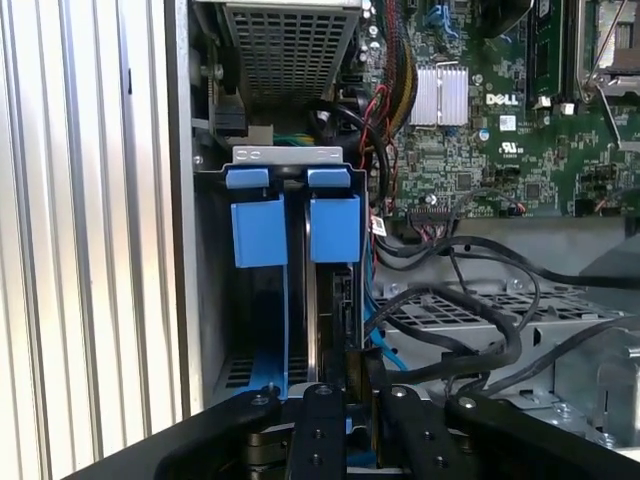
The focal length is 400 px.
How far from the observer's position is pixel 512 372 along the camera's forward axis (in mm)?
236

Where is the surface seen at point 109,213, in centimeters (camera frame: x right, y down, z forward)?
(-15.8, -2.4, 29.7)

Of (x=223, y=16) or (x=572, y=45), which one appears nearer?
(x=223, y=16)

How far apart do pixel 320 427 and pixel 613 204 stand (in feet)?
1.140

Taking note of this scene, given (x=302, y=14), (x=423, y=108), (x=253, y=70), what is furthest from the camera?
(x=423, y=108)

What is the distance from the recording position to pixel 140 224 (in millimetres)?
300

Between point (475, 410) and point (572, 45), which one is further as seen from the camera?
point (572, 45)

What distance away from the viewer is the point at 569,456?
2.96 inches

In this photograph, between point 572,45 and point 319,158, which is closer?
point 319,158

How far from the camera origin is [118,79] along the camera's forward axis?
0.294m

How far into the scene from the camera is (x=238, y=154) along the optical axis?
0.156m

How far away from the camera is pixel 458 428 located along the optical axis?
0.095m

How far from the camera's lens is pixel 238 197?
6.29 inches

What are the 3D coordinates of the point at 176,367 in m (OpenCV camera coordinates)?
(-0.112, 0.096, 0.309)

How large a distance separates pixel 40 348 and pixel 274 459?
281mm

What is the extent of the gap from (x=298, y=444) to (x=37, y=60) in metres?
0.335

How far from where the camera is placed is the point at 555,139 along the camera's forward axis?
1.033 ft

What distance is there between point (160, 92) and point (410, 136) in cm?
19.3

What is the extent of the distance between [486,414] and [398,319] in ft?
0.489

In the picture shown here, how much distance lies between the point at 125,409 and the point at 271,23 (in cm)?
29.4

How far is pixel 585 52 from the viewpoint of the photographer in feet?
1.014

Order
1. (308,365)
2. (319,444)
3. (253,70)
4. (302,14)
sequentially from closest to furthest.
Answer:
(319,444) < (302,14) < (308,365) < (253,70)

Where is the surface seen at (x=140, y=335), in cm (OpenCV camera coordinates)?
(-13.8, 7.0, 30.4)
